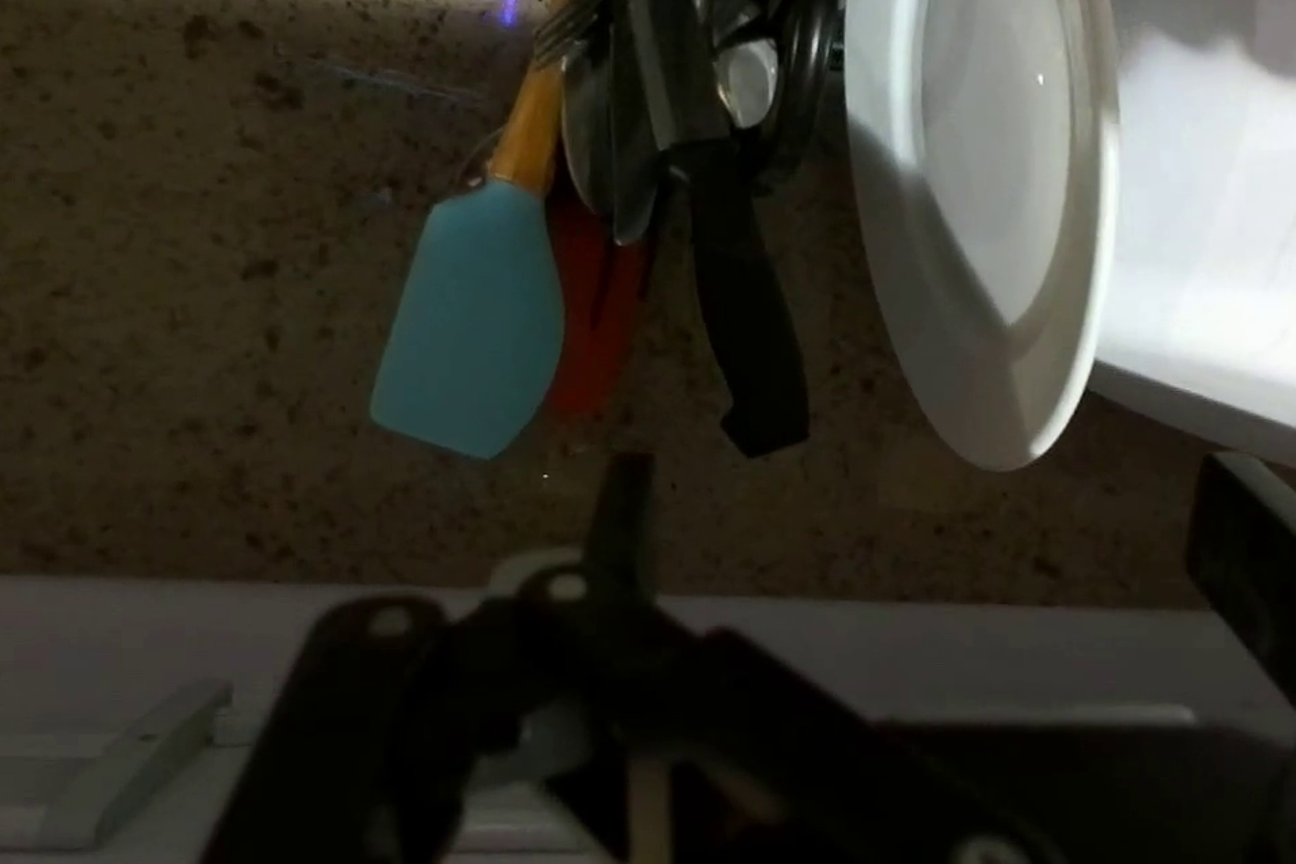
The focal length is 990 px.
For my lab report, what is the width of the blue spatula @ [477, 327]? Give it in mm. 47 millimetres
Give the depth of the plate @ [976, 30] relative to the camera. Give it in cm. 32.0 centimetres
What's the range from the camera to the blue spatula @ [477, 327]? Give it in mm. 333 millimetres
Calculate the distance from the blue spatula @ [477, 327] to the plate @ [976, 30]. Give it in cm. 19.0 centimetres
